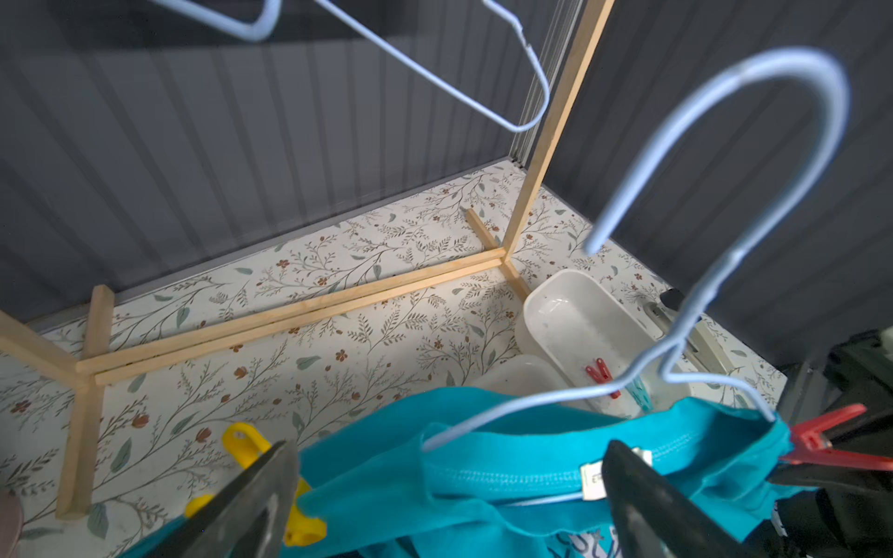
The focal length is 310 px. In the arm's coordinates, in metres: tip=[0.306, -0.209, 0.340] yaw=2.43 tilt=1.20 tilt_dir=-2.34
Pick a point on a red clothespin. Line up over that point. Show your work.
Red clothespin: pixel (814, 450)
Spot straight below the gripper: (398, 541)
Error right in the image ≈ 0.227 m
Error up in the image ≈ 0.025 m
Image right, in the arm's axes = (cos(yaw), sin(yaw)) = (cos(2.43), sin(2.43)) = (-0.757, 0.653)
Image up, in the arm's axes = (-sin(yaw), cos(yaw)) = (-0.653, -0.757)
Move = error right × image right + error up × image up = 0.227 × (-0.757, 0.653) + 0.025 × (-0.653, -0.757) = (-0.188, 0.129) m
New position = tip + move = (0.306, -0.209) + (-0.188, 0.129) = (0.118, -0.080) m
Length of the move = √((-0.188)² + 0.129²) = 0.228 m
Lined up before the move (within 0.02 m)? 0.228 ≥ 0.02, so no
